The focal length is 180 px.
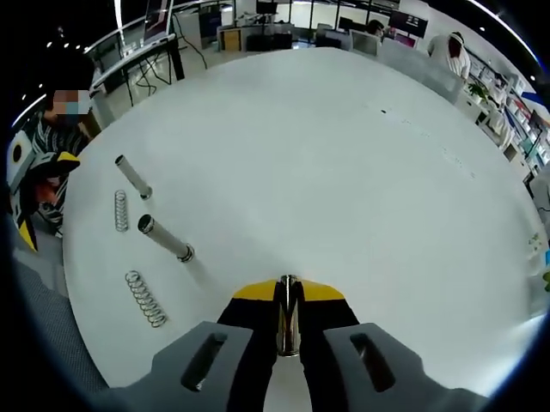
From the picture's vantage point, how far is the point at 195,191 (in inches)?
6.52

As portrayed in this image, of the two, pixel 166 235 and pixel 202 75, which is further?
pixel 202 75

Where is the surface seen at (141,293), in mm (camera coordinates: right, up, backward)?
(-123, -79, -109)

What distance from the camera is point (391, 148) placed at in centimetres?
20.8

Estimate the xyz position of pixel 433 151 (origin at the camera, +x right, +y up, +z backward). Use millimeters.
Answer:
(255, 87, -218)

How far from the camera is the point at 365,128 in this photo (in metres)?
0.230

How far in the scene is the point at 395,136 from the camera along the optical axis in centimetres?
22.7

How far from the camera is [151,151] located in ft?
0.669

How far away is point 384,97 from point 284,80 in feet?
0.753

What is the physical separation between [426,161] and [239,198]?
0.854 ft

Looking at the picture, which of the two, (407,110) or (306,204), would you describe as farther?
(407,110)

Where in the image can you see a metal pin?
(289, 324)

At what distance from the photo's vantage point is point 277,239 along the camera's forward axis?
0.464 feet

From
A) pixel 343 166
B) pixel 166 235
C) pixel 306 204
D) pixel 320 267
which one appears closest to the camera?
pixel 166 235

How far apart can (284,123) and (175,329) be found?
0.841ft

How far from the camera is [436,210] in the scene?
0.511 feet

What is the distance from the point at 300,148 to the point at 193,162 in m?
0.123

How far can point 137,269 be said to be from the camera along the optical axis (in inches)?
4.72
